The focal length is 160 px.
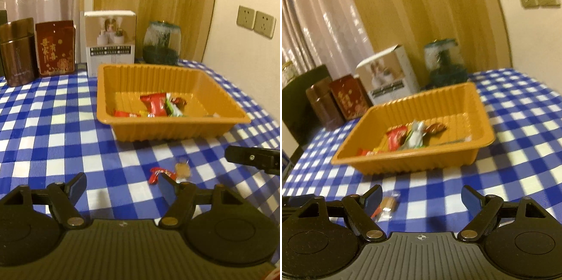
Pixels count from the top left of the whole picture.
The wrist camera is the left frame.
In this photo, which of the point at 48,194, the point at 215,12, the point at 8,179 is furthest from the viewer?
the point at 215,12

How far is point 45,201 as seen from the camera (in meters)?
0.08

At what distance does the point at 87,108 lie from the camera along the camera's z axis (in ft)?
1.03

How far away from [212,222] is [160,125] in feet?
0.59

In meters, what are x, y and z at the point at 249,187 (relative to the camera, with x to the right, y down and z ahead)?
(0.193, 0.081, 0.222)

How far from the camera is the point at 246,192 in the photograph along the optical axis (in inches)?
8.46

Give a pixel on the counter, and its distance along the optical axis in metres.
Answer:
[41,133], 0.242 metres

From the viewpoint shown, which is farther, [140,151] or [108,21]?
[108,21]

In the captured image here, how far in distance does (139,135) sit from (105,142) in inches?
2.22

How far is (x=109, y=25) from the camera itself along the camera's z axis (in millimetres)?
325

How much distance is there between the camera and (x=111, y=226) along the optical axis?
5.7 cm

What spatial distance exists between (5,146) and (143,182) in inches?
9.45

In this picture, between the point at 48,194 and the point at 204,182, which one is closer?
the point at 48,194

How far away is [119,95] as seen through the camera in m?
0.36

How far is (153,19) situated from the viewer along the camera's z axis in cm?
46.4

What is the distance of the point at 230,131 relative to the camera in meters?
0.32

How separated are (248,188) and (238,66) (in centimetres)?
51.1

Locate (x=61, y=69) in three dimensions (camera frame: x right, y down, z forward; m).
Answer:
(-0.222, -0.206, 0.395)
